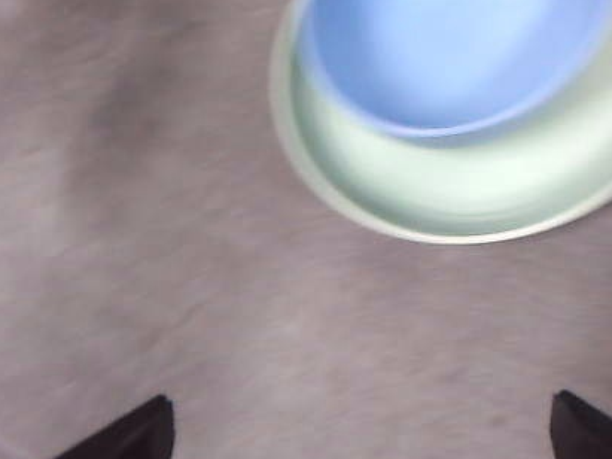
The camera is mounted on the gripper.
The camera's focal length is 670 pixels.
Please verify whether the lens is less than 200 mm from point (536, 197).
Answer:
nope
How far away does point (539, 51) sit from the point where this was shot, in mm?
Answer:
325 mm
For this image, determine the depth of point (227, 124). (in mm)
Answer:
377 mm
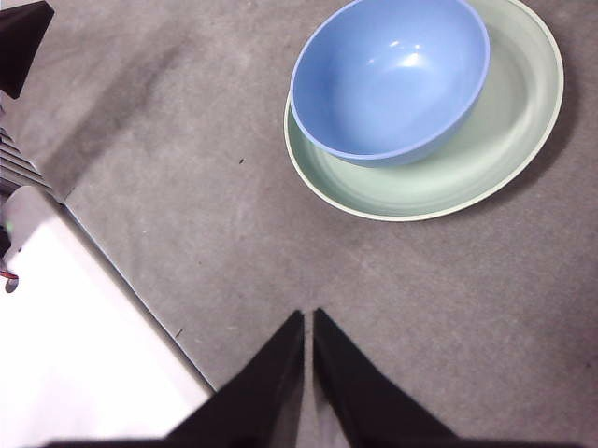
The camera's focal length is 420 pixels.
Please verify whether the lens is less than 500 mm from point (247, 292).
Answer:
yep
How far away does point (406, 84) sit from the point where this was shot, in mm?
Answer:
336 mm
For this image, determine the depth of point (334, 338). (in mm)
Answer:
101 mm
